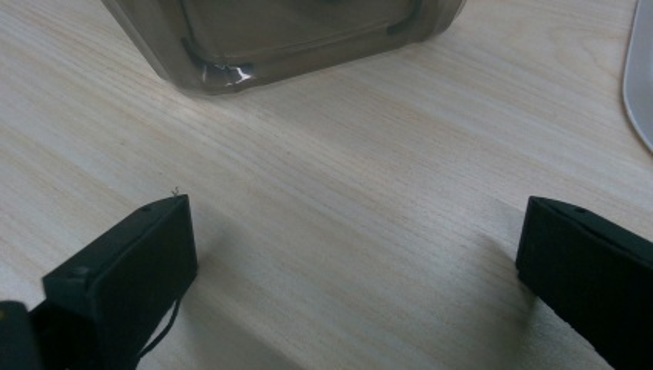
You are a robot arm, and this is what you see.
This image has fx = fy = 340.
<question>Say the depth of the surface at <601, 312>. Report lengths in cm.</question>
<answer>Approximately 6.0 centimetres.</answer>
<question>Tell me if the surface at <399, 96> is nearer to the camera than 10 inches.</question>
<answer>Yes.</answer>
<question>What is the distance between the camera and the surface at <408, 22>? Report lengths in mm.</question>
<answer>Approximately 140 millimetres.</answer>
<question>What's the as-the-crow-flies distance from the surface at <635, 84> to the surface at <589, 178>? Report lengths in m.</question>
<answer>Approximately 0.050 metres.</answer>
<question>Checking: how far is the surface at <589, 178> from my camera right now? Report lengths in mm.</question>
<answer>Approximately 110 millimetres.</answer>
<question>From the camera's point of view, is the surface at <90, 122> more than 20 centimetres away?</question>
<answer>No.</answer>
